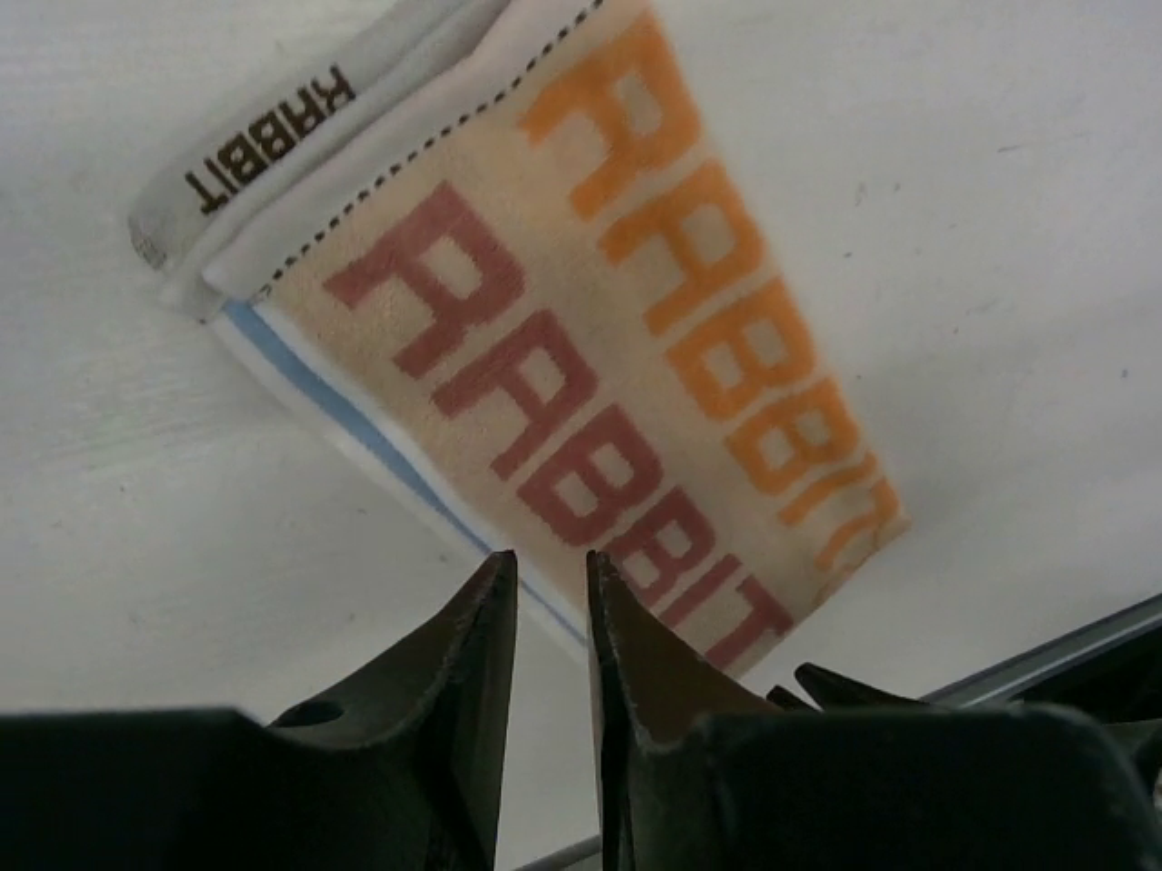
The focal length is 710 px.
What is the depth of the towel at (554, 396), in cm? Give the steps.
Real size: about 13.8 cm
Edges: (421, 508), (758, 228)
Apparent size = sqrt((758 - 421)^2 + (508 - 228)^2) = 438 px
Distance = focal length * real size / apparent size = 710 * 13.8 / 438 = 22.4 cm
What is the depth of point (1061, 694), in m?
0.407
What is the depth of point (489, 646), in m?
0.096
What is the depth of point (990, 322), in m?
0.280
